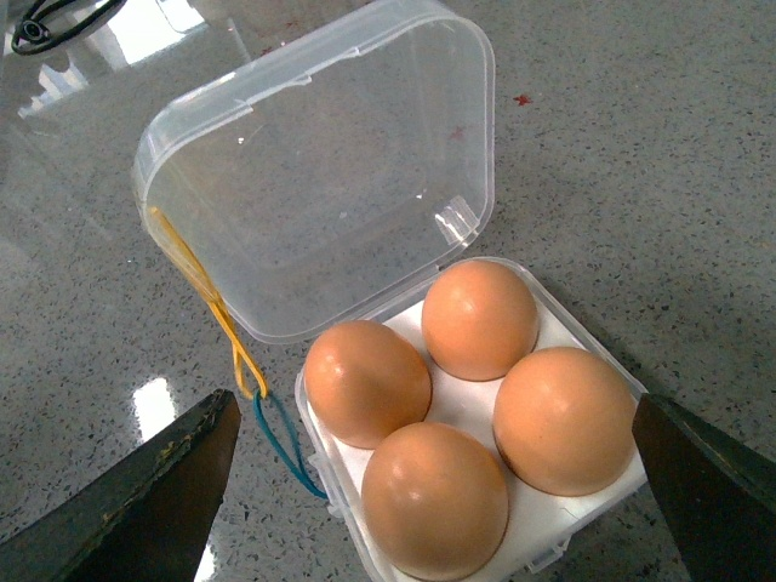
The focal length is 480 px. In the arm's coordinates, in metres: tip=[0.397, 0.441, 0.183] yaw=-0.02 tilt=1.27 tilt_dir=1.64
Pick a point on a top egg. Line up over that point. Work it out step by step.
Top egg: at (480, 315)
Spot straight below the gripper: (453, 473)
Gap right in the image: about 0.013 m
Gap up in the image: about 0.049 m
Image right, in the arm's axes = (cos(yaw), sin(yaw)) = (cos(-0.02), sin(-0.02)) = (1.000, -0.020)
Image up, in the arm's axes = (-sin(yaw), cos(yaw)) = (0.020, 1.000)
Move = gap right * image right + gap up * image up = 0.013 * (1.000, -0.020) + 0.049 * (0.020, 1.000) = (0.014, 0.049) m
Goal = tip + move = (0.397, 0.441) + (0.014, 0.049) = (0.411, 0.490) m
Distance to move = sqrt(0.014^2 + 0.049^2) = 0.051 m
Lined up already (within 0.02 m)? 0.051 >= 0.02, so no
